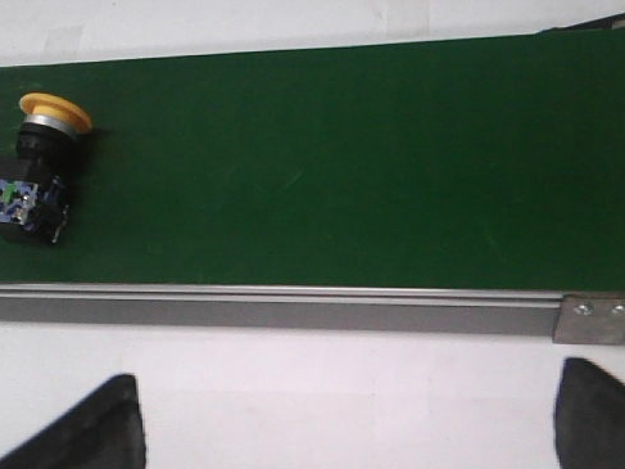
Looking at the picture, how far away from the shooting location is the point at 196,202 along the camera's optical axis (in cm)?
34.3

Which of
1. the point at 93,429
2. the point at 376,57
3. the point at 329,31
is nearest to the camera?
the point at 93,429

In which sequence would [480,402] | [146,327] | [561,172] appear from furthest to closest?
[146,327] → [480,402] → [561,172]

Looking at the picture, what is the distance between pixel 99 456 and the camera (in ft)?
0.320

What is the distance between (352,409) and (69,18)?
1.277ft

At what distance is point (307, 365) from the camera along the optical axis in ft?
1.186

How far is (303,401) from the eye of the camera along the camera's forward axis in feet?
1.157

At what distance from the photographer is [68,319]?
41.0 centimetres

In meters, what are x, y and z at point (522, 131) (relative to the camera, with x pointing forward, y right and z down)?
(0.313, 0.106, -0.052)

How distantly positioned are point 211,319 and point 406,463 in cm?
14.4

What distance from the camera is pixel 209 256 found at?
327 millimetres

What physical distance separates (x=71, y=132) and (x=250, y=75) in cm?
10.5

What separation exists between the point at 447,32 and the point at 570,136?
164 mm

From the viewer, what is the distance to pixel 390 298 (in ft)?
0.986

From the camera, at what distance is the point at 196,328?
0.388 meters

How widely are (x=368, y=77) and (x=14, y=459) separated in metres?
0.295

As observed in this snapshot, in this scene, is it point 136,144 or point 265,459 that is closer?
point 265,459

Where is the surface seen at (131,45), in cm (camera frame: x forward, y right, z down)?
(49.8, -13.8, -14.5)

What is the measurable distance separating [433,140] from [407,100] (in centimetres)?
2.9

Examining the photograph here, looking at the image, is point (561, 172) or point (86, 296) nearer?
point (561, 172)

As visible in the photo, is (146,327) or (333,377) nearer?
(333,377)

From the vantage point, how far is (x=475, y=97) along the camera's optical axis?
1.075 ft

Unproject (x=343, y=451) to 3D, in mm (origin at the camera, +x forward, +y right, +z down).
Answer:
(335, 17, 116)
